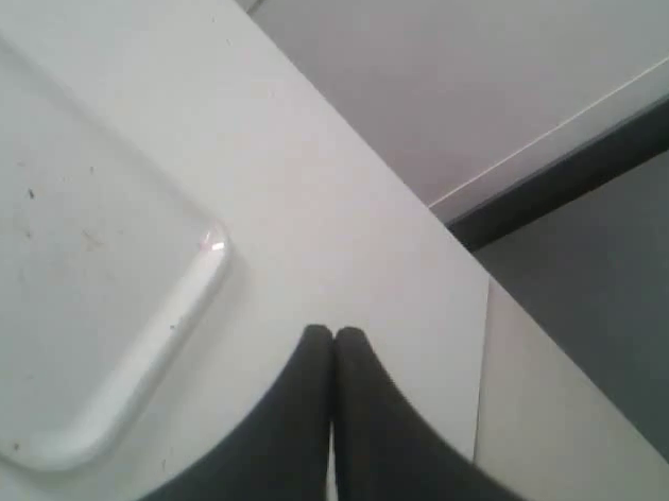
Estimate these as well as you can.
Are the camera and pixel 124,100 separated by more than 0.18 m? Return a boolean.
True
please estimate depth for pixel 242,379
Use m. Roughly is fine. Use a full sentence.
Looking through the camera, pixel 242,379 is about 0.35 m away.
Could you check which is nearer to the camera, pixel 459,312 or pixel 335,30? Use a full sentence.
Looking at pixel 459,312 and pixel 335,30, what sits nearer the lens is pixel 459,312.
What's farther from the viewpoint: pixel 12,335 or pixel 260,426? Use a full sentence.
Of the pair pixel 12,335 and pixel 260,426, the one farther out is pixel 12,335.
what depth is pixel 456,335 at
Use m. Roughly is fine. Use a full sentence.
Measured from the camera, pixel 456,335 is 0.55 m away.
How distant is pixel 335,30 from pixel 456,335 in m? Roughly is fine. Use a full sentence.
The estimated distance from pixel 335,30 to pixel 456,335 is 0.69 m.
